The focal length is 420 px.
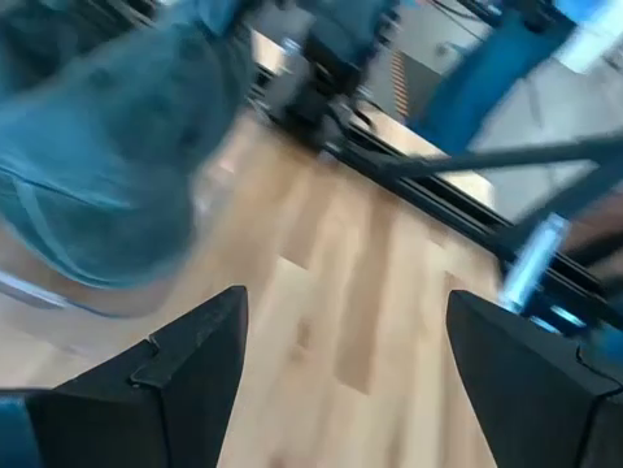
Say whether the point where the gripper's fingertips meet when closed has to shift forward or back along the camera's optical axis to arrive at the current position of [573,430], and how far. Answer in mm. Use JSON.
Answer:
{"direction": "back", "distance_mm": 47}

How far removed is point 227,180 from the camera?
0.48m

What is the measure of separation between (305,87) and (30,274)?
1.237 ft

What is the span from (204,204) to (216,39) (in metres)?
0.22

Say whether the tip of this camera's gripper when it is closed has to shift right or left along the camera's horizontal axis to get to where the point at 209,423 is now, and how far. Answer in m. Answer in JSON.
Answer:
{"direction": "left", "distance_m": 0.032}

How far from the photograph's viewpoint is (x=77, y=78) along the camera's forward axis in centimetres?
24.6

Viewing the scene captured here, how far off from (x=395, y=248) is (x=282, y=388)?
0.25 meters

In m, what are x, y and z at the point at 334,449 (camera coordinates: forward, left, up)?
(0.367, -0.020, -0.190)

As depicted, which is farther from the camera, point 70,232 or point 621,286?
point 621,286

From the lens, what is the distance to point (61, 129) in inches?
9.80

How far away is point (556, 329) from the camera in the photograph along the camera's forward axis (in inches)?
28.33

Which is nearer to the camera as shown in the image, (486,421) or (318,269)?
(486,421)

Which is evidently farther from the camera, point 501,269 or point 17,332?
point 501,269

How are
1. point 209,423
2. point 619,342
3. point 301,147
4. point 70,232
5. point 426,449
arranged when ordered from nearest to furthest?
point 209,423 < point 70,232 < point 426,449 < point 301,147 < point 619,342

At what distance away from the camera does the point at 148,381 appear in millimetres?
61

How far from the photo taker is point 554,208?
58.7cm

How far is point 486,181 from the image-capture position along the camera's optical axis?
2.406ft

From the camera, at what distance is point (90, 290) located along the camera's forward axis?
13.69 inches

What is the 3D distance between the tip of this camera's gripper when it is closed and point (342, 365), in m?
0.33

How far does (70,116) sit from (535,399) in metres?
0.27

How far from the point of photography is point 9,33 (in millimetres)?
246

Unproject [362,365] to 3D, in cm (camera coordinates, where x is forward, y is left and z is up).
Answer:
(42.8, -5.3, -13.5)

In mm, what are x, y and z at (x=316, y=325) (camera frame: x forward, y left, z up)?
(429, -5, -94)

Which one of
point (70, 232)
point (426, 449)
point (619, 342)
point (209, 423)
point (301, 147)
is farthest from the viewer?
point (619, 342)

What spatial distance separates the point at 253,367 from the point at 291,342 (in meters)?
0.05

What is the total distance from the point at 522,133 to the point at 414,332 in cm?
315.8

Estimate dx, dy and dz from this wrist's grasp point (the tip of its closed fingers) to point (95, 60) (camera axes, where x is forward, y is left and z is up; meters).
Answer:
(0.143, 0.141, 0.123)
